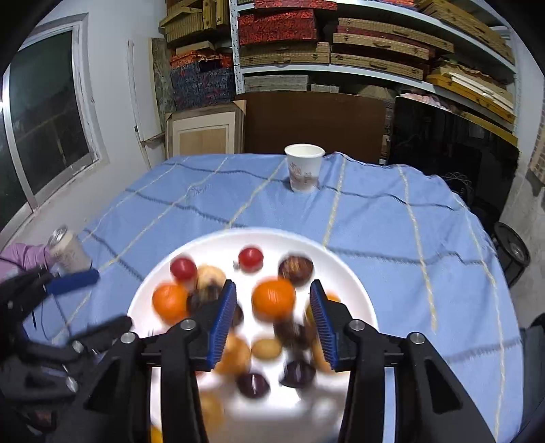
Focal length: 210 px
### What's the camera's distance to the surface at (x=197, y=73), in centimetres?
111.6 centimetres.

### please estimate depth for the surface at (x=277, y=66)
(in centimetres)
93.4 centimetres.

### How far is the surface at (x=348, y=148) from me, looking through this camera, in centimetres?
108.8 centimetres.

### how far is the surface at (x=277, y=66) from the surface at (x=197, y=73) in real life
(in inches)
24.7 inches.

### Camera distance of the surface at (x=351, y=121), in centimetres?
99.9 centimetres.

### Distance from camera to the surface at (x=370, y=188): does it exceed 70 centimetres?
No.

